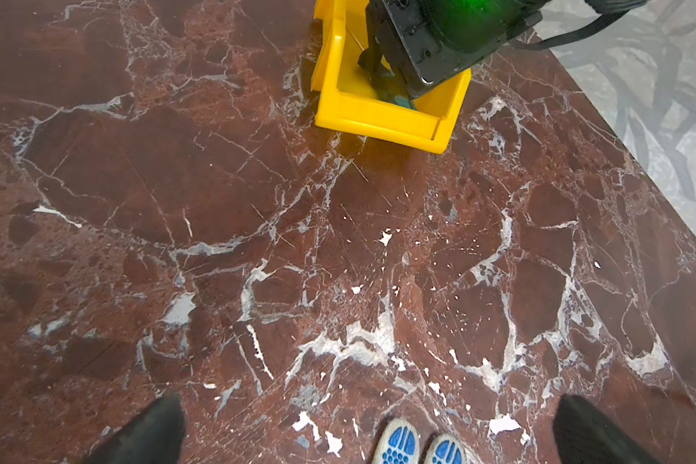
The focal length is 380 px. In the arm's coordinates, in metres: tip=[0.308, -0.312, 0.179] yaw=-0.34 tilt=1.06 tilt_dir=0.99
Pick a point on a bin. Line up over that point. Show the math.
Bin: at (379, 117)
Where the gripper would land: (262, 434)
Error right in the image: about 0.058 m
Error up in the image: about 0.206 m
Image right, in the arm's axes = (cos(yaw), sin(yaw)) = (cos(-0.34), sin(-0.34)) = (0.943, -0.333)
Image up, in the arm's axes = (-sin(yaw), cos(yaw)) = (0.333, 0.943)
Move = error right * image right + error up * image up = 0.058 * (0.943, -0.333) + 0.206 * (0.333, 0.943) = (0.123, 0.175) m
Target = tip + move = (0.308, -0.312) + (0.123, 0.175) = (0.431, -0.137) m
Distance to move = sqrt(0.123^2 + 0.175^2) = 0.214 m
Lined up before moving (within 0.02 m)? 0.214 >= 0.02, so no
